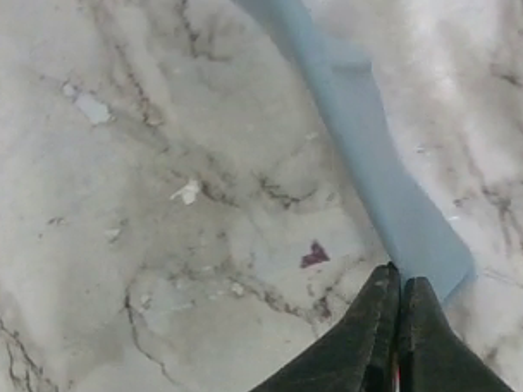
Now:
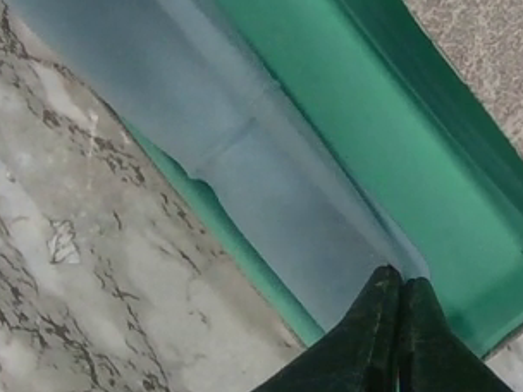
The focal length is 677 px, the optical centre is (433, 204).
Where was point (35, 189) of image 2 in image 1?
out of view
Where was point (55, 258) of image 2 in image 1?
out of view
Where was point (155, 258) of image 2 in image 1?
out of view
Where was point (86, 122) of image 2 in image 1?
out of view
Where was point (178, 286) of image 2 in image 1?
out of view
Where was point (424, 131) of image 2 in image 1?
out of view
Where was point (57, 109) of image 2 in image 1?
out of view
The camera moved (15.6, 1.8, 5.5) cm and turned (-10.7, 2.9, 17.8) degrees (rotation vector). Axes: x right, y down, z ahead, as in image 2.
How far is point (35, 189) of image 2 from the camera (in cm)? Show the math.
In image 1: out of view, so can't triangulate
Estimated depth ≈ 17.1 cm
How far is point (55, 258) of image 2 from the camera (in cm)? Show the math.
In image 1: out of view, so can't triangulate
Estimated depth ≈ 17.3 cm
